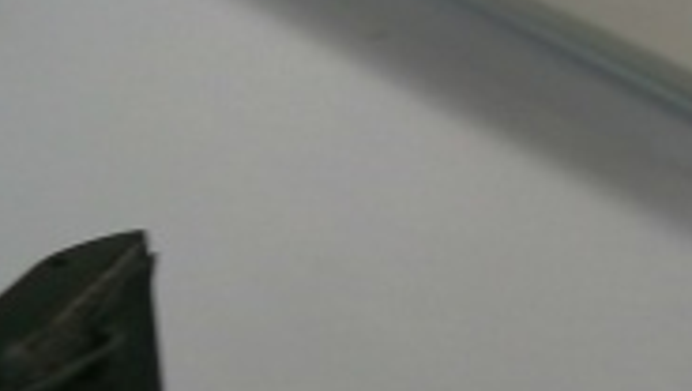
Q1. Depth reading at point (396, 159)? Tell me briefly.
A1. 24.1 cm or so.

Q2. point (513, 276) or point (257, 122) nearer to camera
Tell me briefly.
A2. Going with point (513, 276).

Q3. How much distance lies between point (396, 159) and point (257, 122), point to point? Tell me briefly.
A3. Approximately 4.6 cm.

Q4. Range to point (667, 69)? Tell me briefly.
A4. 23.6 cm.

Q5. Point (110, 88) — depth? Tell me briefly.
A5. Looks like 27.3 cm.

